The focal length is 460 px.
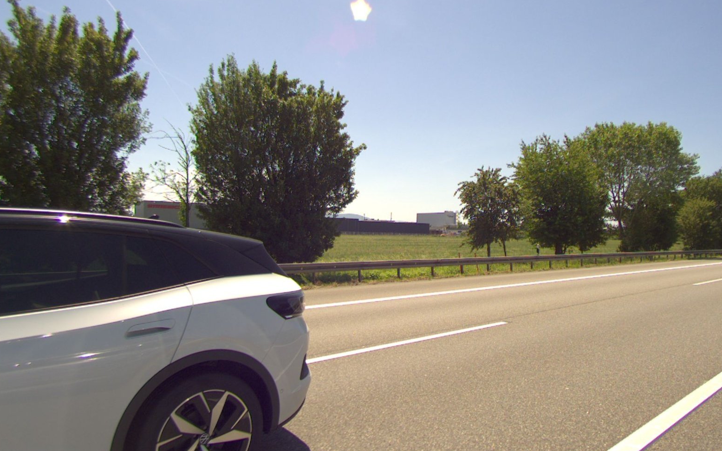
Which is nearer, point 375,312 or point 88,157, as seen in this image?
point 375,312

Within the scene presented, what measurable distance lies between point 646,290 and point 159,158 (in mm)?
16682

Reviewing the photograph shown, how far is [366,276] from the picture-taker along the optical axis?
63.1ft

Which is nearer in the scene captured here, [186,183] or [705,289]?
[705,289]

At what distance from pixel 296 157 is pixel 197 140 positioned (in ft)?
15.9

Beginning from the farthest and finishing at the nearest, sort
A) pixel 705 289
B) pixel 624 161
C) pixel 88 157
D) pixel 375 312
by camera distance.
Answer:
pixel 624 161
pixel 88 157
pixel 705 289
pixel 375 312

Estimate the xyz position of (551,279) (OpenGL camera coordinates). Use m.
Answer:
(7.25, -1.99, -17.37)

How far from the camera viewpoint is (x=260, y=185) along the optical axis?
19241 mm

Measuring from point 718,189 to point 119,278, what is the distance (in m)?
78.0

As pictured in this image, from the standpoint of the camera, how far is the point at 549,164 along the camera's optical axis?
1463 inches

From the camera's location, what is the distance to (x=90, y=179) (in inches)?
620

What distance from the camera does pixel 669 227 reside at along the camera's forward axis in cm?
4784

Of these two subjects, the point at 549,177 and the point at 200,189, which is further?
the point at 549,177

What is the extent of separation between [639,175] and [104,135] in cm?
4954

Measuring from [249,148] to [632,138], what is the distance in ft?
138

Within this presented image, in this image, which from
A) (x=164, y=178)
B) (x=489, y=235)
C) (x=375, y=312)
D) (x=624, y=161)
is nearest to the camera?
(x=375, y=312)

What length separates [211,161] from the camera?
21093 mm

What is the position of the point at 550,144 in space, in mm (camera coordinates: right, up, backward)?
(15375, 6299, -37376)

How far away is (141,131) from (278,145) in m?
5.17

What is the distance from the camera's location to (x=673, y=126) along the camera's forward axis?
45979 millimetres

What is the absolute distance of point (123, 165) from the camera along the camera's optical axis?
17.0 m

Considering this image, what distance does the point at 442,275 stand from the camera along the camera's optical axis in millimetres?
18321

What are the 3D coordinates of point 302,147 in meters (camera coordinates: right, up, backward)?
(-2.51, 3.21, -19.88)
